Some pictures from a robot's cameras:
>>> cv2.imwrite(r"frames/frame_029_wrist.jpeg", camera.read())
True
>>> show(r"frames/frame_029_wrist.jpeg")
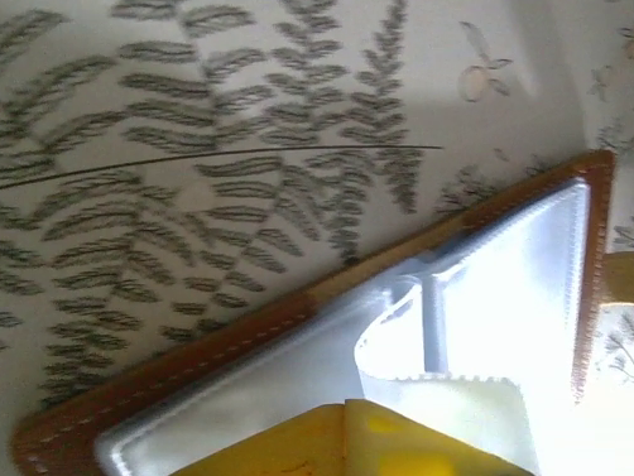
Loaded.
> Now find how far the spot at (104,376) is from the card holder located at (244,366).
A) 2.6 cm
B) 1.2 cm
A
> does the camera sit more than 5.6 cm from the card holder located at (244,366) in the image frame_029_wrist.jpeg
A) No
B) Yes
B
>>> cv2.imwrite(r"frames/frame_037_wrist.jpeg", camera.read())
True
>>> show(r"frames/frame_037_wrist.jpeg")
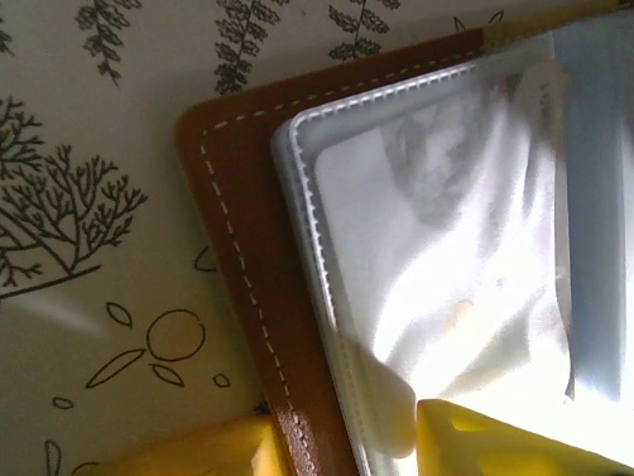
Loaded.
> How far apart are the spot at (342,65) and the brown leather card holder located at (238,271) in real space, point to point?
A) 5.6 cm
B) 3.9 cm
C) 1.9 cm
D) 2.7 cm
B
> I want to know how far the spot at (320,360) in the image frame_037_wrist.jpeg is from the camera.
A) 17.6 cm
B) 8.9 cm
B
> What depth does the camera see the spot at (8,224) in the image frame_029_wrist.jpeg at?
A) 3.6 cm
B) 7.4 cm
B
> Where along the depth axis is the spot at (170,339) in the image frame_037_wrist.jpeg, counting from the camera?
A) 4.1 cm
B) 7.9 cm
B
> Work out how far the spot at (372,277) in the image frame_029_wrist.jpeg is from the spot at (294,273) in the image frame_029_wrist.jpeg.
1.9 cm.
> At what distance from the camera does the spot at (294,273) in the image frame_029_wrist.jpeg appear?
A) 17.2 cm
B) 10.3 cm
B
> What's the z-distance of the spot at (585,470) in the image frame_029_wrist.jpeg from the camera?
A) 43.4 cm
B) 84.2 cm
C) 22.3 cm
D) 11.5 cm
C
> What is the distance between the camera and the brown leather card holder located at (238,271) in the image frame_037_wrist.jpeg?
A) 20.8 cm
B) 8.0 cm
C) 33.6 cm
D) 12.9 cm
B
